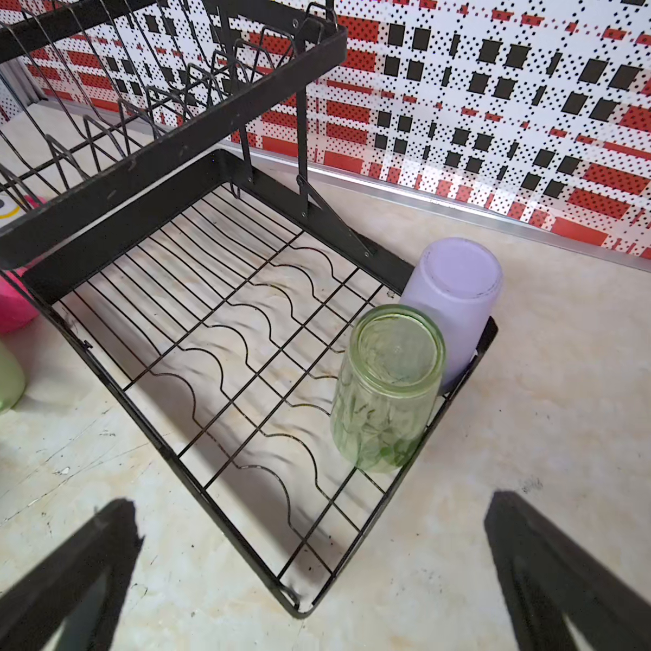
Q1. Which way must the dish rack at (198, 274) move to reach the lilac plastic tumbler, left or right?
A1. right

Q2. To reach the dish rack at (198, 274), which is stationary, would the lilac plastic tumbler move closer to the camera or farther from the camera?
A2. farther

